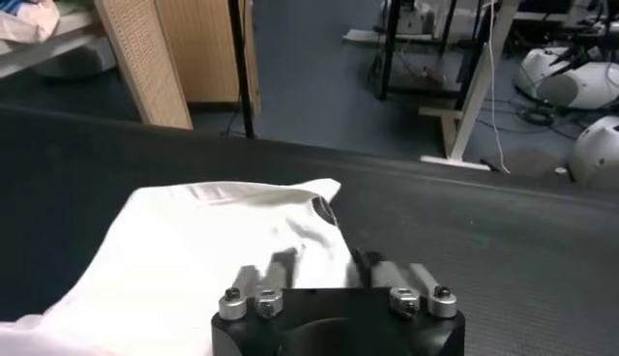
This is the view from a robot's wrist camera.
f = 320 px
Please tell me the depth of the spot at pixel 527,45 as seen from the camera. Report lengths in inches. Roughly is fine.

About 112 in from the camera.

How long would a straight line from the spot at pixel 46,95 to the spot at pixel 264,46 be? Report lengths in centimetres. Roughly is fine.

They're about 173 cm apart.

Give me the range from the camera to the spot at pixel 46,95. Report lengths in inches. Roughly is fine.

Estimated at 84 in.

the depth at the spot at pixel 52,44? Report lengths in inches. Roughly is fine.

The camera is 27 in from the spot at pixel 52,44.

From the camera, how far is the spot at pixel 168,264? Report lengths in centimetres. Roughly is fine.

Its depth is about 24 cm.

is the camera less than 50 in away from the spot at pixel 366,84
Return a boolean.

False

